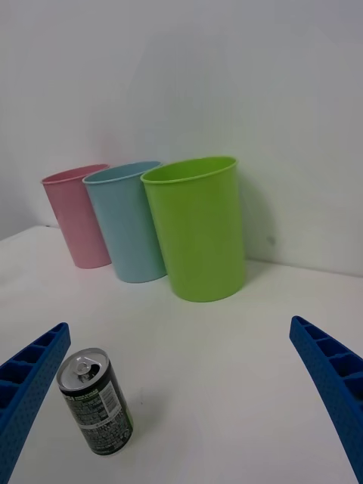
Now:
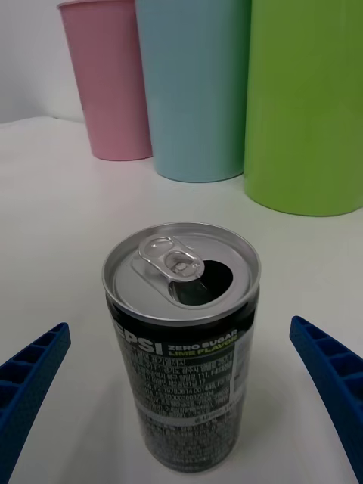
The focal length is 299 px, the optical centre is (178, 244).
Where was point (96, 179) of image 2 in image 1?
[75, 288]
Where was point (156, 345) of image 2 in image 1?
[71, 397]
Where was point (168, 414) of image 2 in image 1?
[85, 424]
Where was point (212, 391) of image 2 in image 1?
[97, 412]
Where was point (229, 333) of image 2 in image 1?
[94, 390]
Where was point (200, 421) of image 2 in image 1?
[98, 425]
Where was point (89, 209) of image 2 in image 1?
[69, 315]
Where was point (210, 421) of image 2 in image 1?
[103, 425]
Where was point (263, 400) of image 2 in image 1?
[146, 419]
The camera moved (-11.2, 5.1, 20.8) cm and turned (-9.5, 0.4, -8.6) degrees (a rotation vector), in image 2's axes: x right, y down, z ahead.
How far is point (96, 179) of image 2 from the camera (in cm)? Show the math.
Match in image 1: (75, 288)
Lens distortion: small
Corrected for the turn = (75, 288) rotated by (9.5, -0.4, 8.6) degrees = (72, 222)
Shift in y = 222 - 179 = 43 px
Pixels from centre = 222 - 244 = -22 px
Depth = (focal length * move down - pixels from centre * move ahead) / shift = (299 * 5.1 - (-22) * 20.8) / 43 = (1524.9 - (-457.6)) / 43 = 1982.5 / 43 = 46.1 cm
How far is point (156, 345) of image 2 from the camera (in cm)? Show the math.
Match in image 1: (71, 397)
Lens distortion: small
Corrected for the turn = (71, 397) rotated by (9.5, -0.4, 8.6) degrees = (59, 323)
Shift in x = 59 - 156 = -97 px
Pixels from centre = 59 - 178 = -119 px
Depth = (focal length * move right - pixels from centre * move ahead) / shift = (299 * (-11.2) - (-119) * 20.8) / (-97) = (-3348.8 - (-2475.2)) / (-97) = -873.6 / (-97) = 9.0 cm
